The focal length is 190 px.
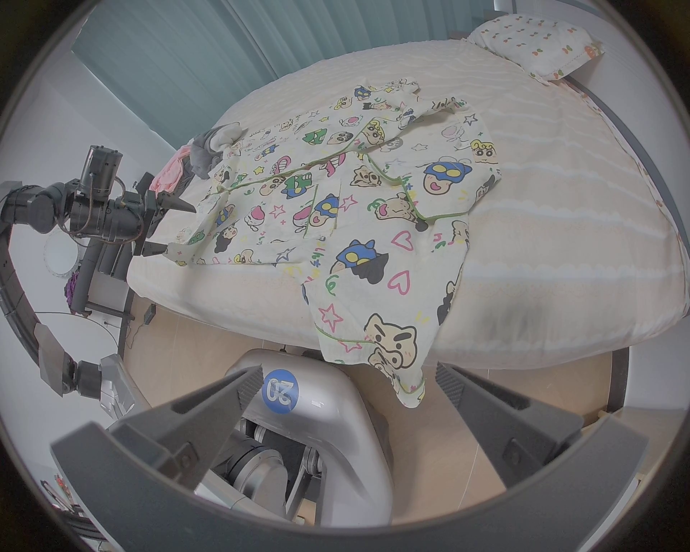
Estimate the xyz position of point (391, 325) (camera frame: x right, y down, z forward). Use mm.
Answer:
(39, 41, 151)

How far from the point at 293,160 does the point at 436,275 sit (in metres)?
0.304

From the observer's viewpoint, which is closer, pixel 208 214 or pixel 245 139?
pixel 208 214

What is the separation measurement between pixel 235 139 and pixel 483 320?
777mm

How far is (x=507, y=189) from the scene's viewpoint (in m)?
0.164

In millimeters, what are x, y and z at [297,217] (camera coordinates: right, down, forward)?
(-62, -79, 240)

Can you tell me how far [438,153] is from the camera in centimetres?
21.0

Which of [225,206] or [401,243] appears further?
[225,206]

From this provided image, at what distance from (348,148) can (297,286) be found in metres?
0.218

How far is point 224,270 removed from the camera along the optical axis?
268mm

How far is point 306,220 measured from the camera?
23.4 cm

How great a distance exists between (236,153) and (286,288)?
42.7 cm

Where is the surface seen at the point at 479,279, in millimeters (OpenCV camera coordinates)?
(128, 2, 153)

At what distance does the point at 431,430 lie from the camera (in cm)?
42.2

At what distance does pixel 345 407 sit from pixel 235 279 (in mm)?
304

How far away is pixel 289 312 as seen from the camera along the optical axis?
0.710ft

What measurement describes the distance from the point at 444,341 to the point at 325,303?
12.1 cm

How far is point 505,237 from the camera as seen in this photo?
152mm

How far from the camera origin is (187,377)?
783 mm

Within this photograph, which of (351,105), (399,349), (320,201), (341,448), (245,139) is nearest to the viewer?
(399,349)

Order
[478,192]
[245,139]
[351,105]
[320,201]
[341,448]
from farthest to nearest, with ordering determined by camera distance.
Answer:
[245,139] > [351,105] > [341,448] > [320,201] > [478,192]

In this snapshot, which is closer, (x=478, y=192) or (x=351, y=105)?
(x=478, y=192)

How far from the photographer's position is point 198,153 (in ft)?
1.375
